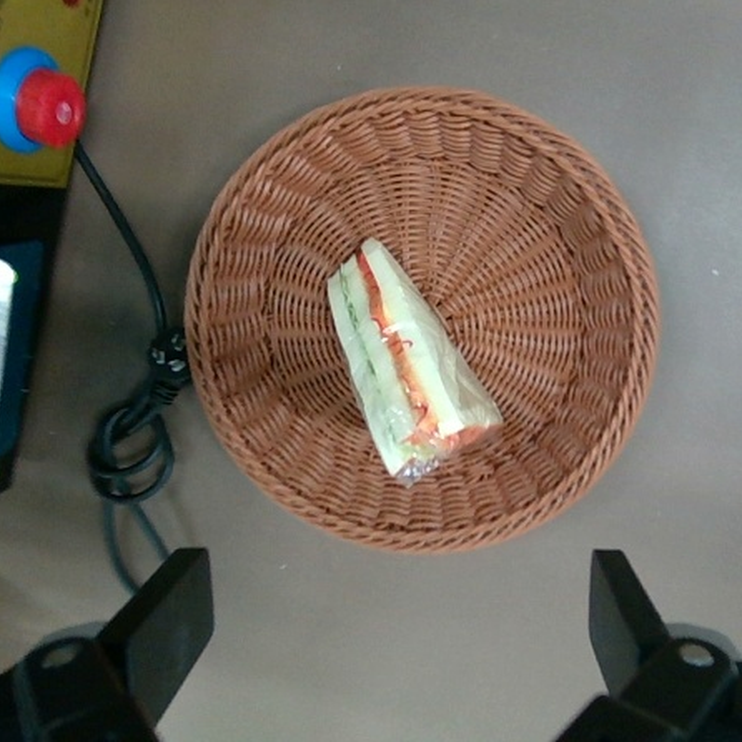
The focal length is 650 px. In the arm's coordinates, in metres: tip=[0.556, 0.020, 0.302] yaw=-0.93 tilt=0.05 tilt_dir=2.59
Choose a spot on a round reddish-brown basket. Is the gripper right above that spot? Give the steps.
Round reddish-brown basket: pixel (518, 238)
Going straight down, the gripper lands at: (443, 386)
Offset right in the picture ≈ 0.044 m
Offset up in the picture ≈ 0.076 m
Picture right, in the arm's axes = (cos(yaw), sin(yaw)) = (cos(-0.93), sin(-0.93)) = (0.598, -0.802)
Picture up, in the arm's axes = (-sin(yaw), cos(yaw)) = (0.802, 0.598)
Move = offset right × picture right + offset up × picture up = 0.044 × (0.598, -0.802) + 0.076 × (0.802, 0.598) = (0.087, 0.010) m
Target = tip + move = (0.556, 0.020) + (0.087, 0.010) = (0.643, 0.030) m
Distance to move = √(0.087² + 0.010²) = 0.088 m
Lined up (within 0.02 m)? 0.088 ≥ 0.02, so no
